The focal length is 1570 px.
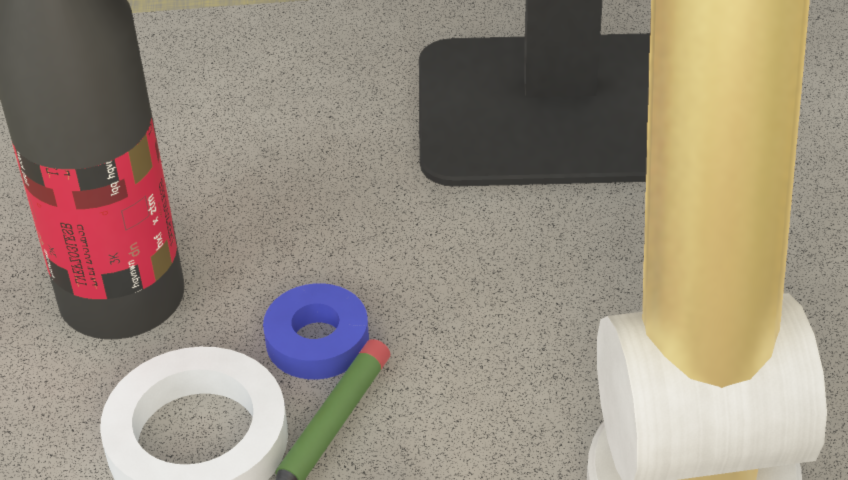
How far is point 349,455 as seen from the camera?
0.989 meters

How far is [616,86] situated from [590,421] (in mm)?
326

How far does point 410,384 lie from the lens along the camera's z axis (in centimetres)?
102.9

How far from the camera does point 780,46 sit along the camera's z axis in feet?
2.398

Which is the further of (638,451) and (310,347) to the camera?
(310,347)

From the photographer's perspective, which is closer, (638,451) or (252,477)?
(638,451)

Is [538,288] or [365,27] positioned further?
[365,27]

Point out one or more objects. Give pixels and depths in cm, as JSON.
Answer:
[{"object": "monitor", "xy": [536, 103], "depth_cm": 121.3}]

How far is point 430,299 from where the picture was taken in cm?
108.3

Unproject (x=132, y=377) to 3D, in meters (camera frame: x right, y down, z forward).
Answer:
(-0.187, 0.088, 1.008)

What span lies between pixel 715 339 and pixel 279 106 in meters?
0.517

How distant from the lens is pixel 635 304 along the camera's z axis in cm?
107.4

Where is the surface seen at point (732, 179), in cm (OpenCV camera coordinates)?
(15.0, -2.9, 76.5)

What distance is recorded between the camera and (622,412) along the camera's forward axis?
866mm

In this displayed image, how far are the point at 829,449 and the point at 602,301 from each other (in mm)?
184

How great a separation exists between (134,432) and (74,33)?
0.256m

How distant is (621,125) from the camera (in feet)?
3.911

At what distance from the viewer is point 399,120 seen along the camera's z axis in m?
1.219
